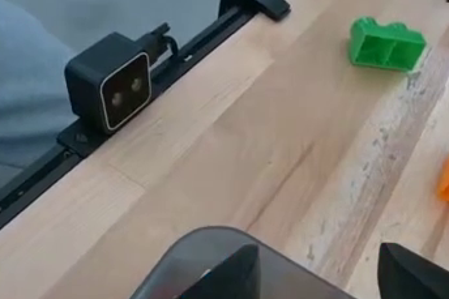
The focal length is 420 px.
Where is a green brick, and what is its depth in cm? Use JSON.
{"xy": [387, 47], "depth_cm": 38.4}
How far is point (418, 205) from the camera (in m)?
0.32
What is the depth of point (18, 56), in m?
0.52
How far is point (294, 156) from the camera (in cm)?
31.8
